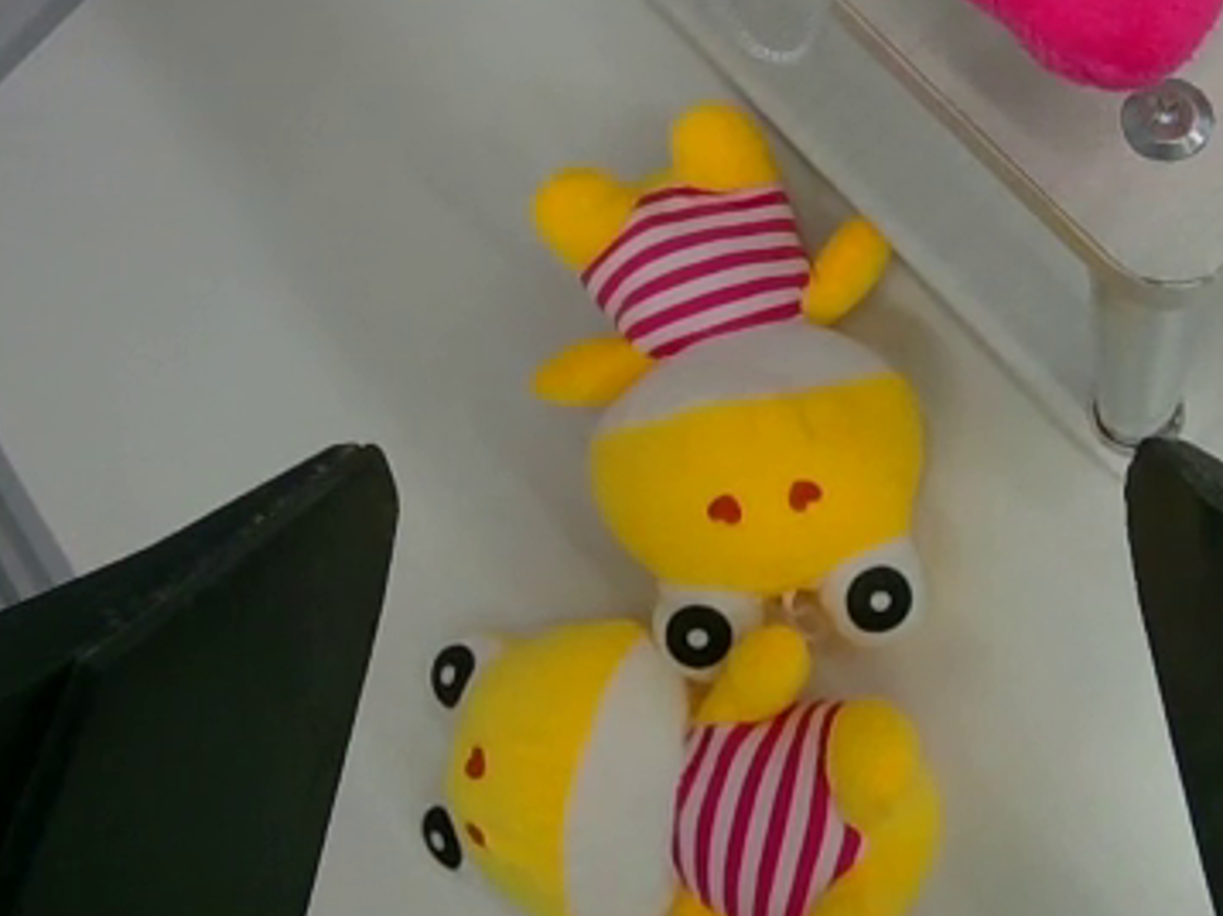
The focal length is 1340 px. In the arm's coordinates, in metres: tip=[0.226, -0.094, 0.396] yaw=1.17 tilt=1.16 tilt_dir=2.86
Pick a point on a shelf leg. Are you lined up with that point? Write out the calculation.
Shelf leg: pixel (1142, 370)
Where the gripper would land, going straight down: (1036, 622)
Offset right in the image: about 0.044 m
Offset up in the image: about 0.052 m
Image right, in the arm's axes = (cos(yaw), sin(yaw)) = (cos(1.17), sin(1.17)) = (0.390, 0.921)
Image up, in the arm's axes = (-sin(yaw), cos(yaw)) = (-0.921, 0.390)
Move = offset right * image right + offset up * image up = 0.044 * (0.390, 0.921) + 0.052 * (-0.921, 0.390) = (-0.031, 0.061) m
Target = tip + move = (0.226, -0.094) + (-0.031, 0.061) = (0.195, -0.033) m
Distance to move = sqrt((-0.031)^2 + 0.061^2) = 0.068 m
Lined up (within 0.02 m)? 0.068 >= 0.02, so no
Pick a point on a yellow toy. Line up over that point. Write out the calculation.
Yellow toy: pixel (763, 442)
Where the gripper would land, going straight down: (1036, 622)
Offset right in the image: about -0.081 m
Offset up in the image: about 0.058 m
Image right, in the arm's axes = (cos(yaw), sin(yaw)) = (cos(1.17), sin(1.17)) = (0.390, 0.921)
Image up, in the arm's axes = (-sin(yaw), cos(yaw)) = (-0.921, 0.390)
Move = offset right * image right + offset up * image up = -0.081 * (0.390, 0.921) + 0.058 * (-0.921, 0.390) = (-0.085, -0.052) m
Target = tip + move = (0.226, -0.094) + (-0.085, -0.052) = (0.141, -0.146) m
Distance to move = sqrt((-0.085)^2 + (-0.052)^2) = 0.100 m
Lined up before moving (within 0.02 m)? 0.100 >= 0.02, so no
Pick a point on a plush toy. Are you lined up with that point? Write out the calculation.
Plush toy: pixel (770, 818)
Where the gripper would land, going straight down: (1036, 622)
Offset right in the image: about -0.084 m
Offset up in the image: about -0.065 m
Image right, in the arm's axes = (cos(yaw), sin(yaw)) = (cos(1.17), sin(1.17)) = (0.390, 0.921)
Image up, in the arm's axes = (-sin(yaw), cos(yaw)) = (-0.921, 0.390)
Move = offset right * image right + offset up * image up = -0.084 * (0.390, 0.921) + (-0.065) * (-0.921, 0.390) = (0.027, -0.103) m
Target = tip + move = (0.226, -0.094) + (0.027, -0.103) = (0.253, -0.197) m
Distance to move = sqrt(0.027^2 + (-0.103)^2) = 0.106 m
Lined up (within 0.02 m)? 0.106 >= 0.02, so no
